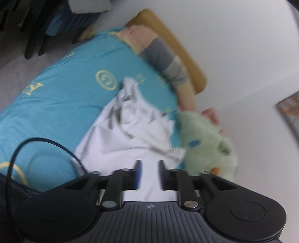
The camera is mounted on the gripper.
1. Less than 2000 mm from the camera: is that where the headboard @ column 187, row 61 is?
Yes.
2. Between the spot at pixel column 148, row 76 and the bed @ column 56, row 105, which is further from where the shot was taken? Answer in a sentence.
Of the bed @ column 56, row 105 and the spot at pixel column 148, row 76, the more distant from the viewpoint is the spot at pixel column 148, row 76.
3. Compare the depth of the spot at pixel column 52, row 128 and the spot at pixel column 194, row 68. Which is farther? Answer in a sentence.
Between the spot at pixel column 52, row 128 and the spot at pixel column 194, row 68, the one lying at greater depth is the spot at pixel column 194, row 68.
